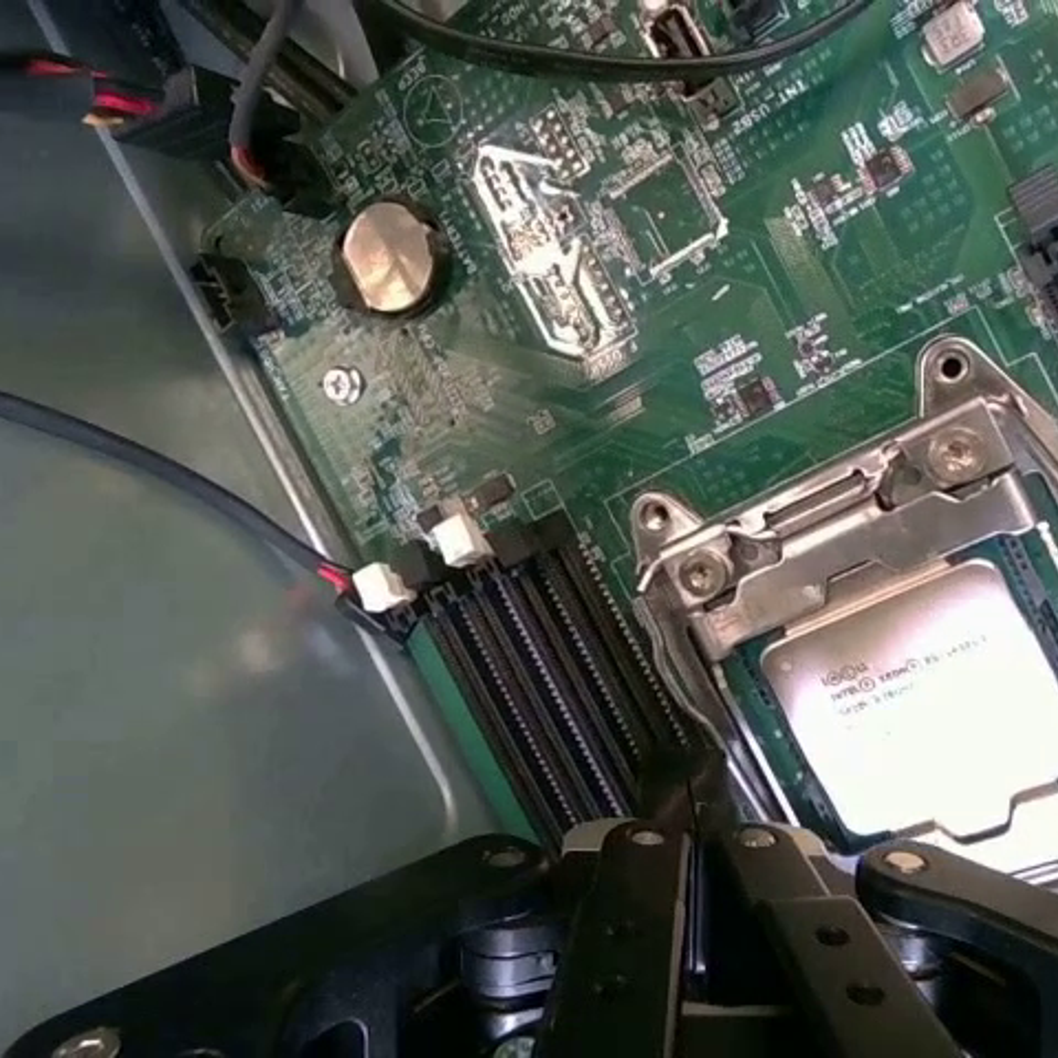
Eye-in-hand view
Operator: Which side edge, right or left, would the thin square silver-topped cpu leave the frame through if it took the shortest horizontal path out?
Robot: right
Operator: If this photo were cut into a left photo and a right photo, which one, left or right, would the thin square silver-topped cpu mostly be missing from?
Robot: left
